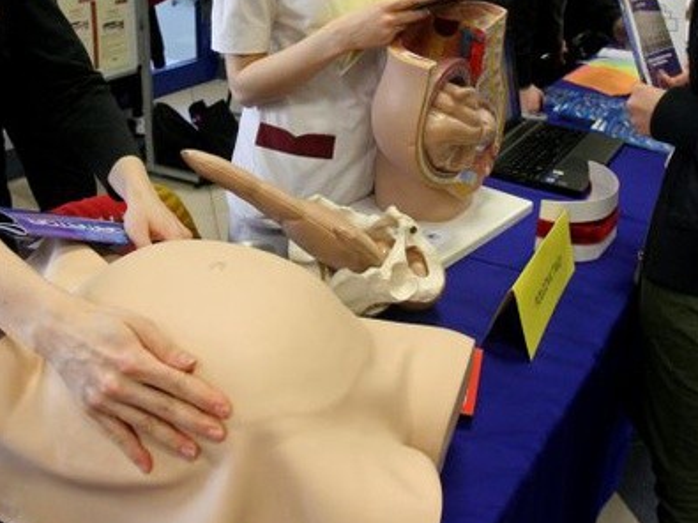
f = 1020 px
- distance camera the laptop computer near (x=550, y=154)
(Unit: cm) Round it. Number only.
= 195
